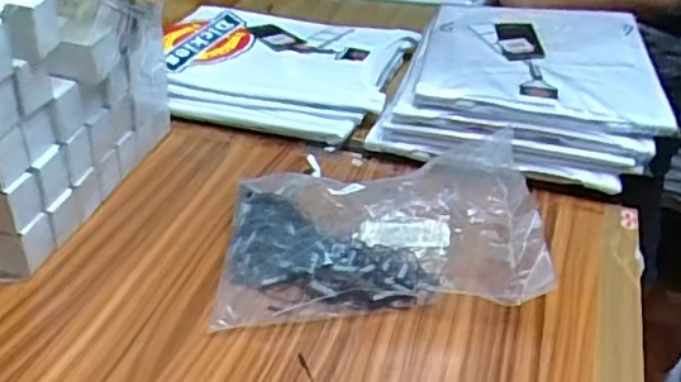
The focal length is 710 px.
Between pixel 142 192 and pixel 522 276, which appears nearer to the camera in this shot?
pixel 522 276

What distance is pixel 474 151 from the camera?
0.723 m

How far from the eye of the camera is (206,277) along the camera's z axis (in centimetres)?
61.5

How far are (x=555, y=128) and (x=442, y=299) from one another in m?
0.245

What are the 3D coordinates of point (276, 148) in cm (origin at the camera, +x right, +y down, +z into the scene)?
(-7.2, -4.8, 80.0)

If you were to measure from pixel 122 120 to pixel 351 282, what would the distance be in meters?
0.303

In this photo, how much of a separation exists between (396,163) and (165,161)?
0.827ft

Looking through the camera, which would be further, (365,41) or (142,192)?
(365,41)

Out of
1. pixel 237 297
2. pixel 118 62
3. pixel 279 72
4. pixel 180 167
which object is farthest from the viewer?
pixel 279 72

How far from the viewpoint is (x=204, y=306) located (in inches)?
22.99

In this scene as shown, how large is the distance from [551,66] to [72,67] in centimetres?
52.2

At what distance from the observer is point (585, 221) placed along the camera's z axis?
0.714m

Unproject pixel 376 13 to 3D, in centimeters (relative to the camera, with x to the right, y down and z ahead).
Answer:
(6.7, -32.9, 131.2)

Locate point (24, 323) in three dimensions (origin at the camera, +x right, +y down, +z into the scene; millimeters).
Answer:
(-254, 106, 570)

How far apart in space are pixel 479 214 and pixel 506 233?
30 mm

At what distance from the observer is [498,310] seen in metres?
0.583

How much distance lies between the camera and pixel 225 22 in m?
1.045

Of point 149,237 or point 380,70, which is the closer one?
point 149,237

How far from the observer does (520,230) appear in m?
0.589

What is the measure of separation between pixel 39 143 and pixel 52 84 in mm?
52

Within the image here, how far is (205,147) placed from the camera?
32.07 inches

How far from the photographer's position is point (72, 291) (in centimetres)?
60.7

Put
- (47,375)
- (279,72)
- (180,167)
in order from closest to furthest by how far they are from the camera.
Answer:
(47,375) → (180,167) → (279,72)
